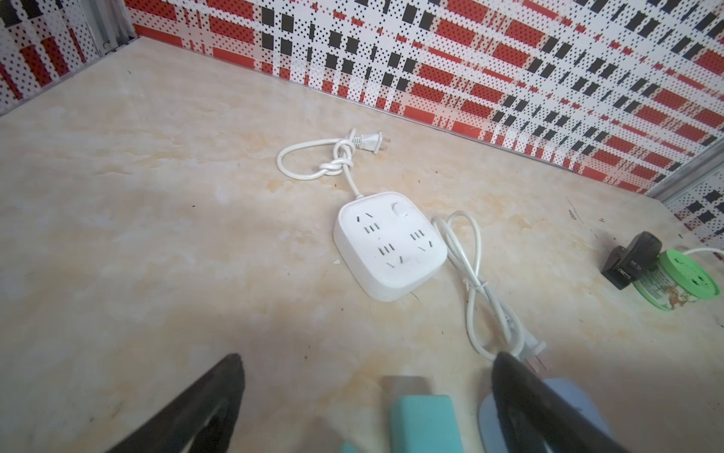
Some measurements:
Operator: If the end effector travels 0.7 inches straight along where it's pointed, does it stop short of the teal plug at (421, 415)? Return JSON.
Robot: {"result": true}
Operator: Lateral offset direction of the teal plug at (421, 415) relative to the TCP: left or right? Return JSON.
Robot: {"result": "right"}
